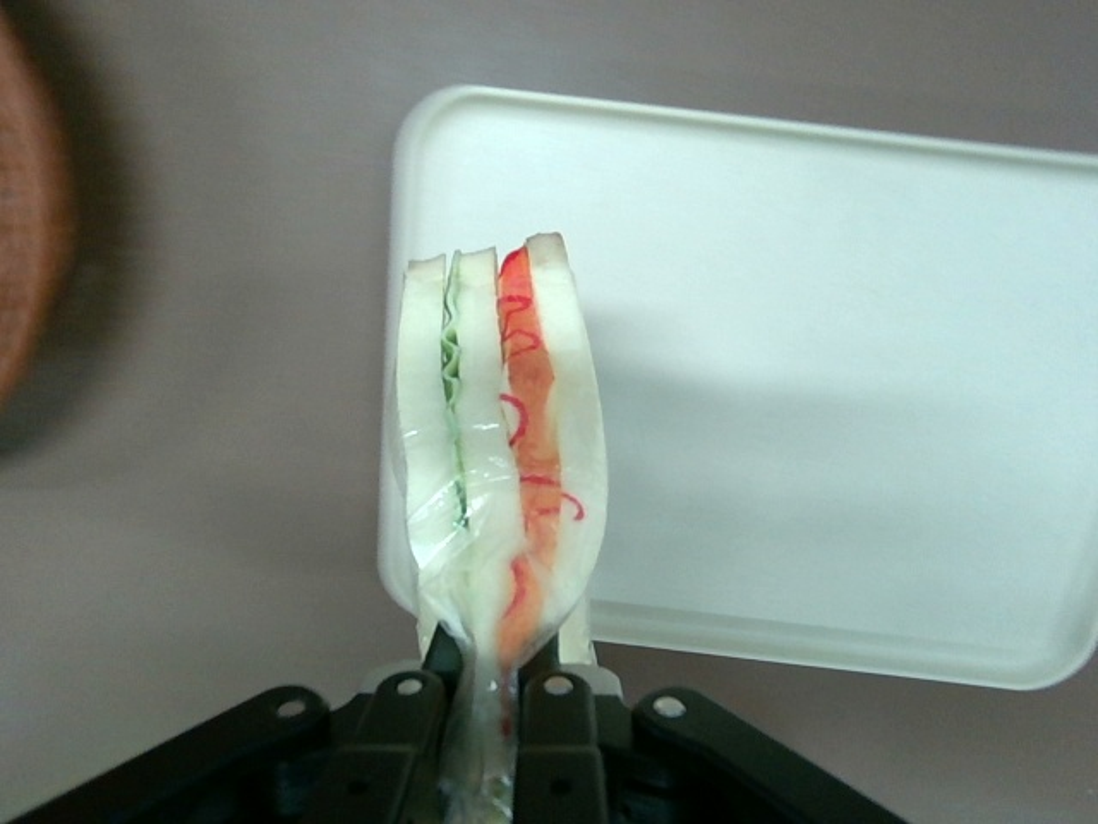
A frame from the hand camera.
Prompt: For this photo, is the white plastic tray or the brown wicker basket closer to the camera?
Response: The brown wicker basket

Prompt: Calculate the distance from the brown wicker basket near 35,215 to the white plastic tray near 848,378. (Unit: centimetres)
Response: 36.5 cm

